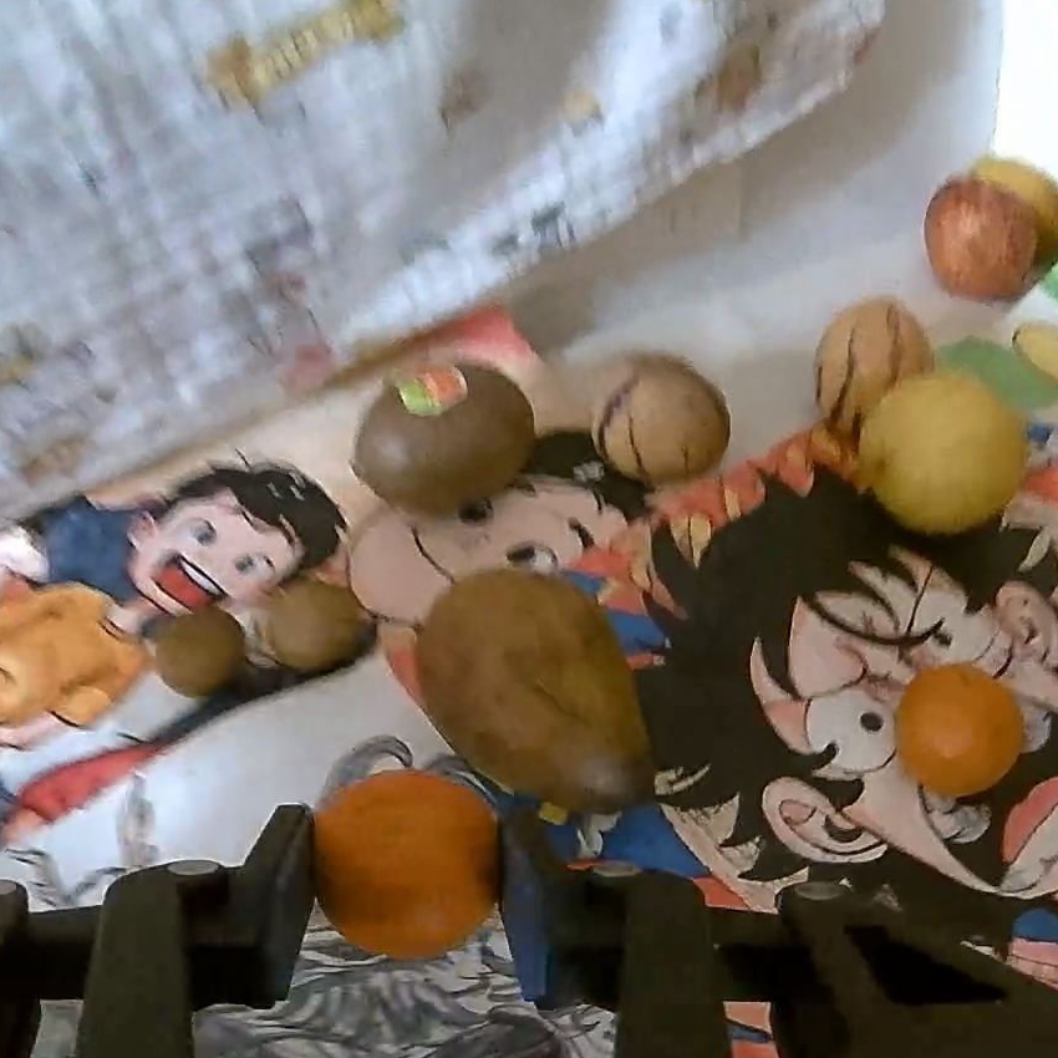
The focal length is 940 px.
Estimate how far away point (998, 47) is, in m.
0.392
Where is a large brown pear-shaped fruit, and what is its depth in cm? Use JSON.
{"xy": [533, 691], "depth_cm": 22.0}
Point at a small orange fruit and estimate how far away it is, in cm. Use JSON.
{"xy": [408, 861], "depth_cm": 12.7}
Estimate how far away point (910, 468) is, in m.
0.272
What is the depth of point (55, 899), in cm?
23.8
